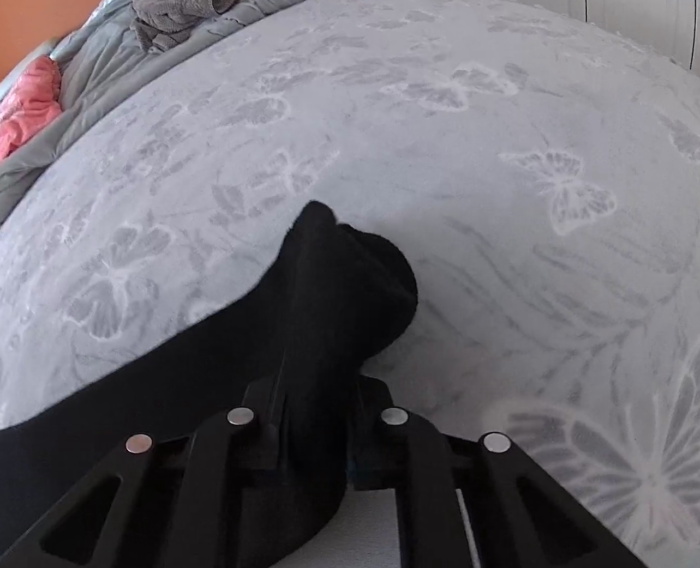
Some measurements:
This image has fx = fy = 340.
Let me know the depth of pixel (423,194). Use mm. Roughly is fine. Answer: Roughly 190 millimeters.
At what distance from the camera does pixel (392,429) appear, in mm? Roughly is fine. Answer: Approximately 78 millimeters.
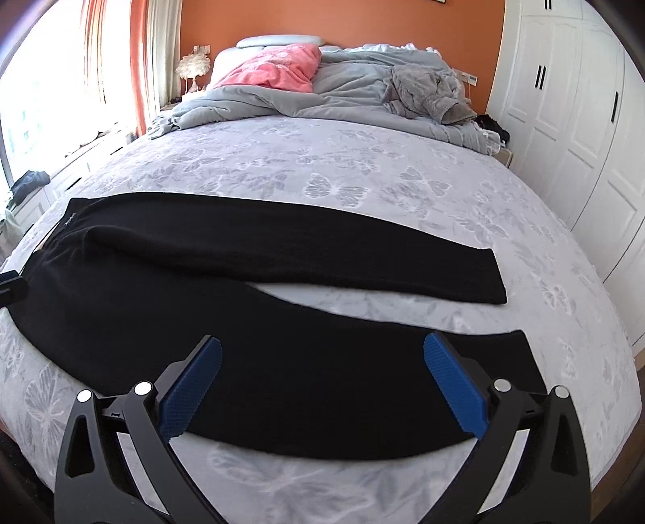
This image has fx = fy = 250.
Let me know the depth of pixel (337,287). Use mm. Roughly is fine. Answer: Roughly 293 millimeters.
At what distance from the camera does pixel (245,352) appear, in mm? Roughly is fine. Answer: Approximately 217 millimeters.
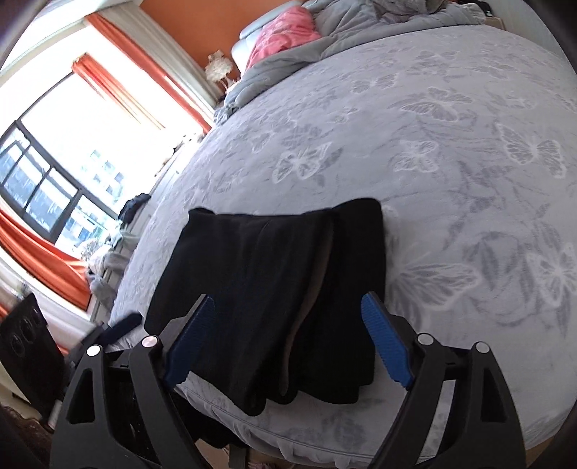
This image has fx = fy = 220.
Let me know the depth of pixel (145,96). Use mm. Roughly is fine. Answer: Roughly 1677 millimeters.
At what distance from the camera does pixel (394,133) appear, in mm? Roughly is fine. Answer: Approximately 267 millimeters.
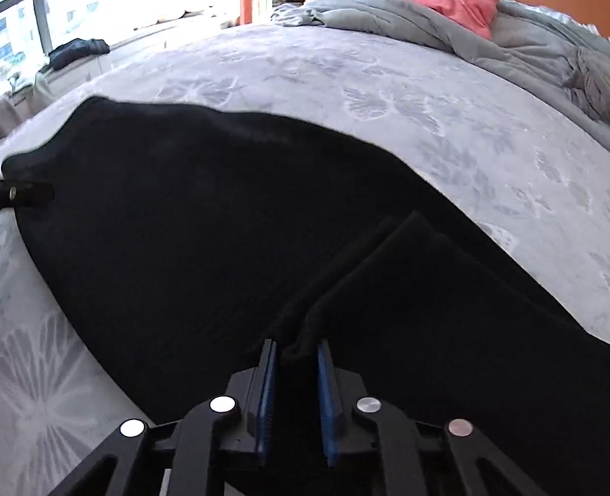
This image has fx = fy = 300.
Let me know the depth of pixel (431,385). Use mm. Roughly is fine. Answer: Roughly 122 millimeters.
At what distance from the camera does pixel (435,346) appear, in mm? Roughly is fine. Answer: Approximately 132 millimeters.
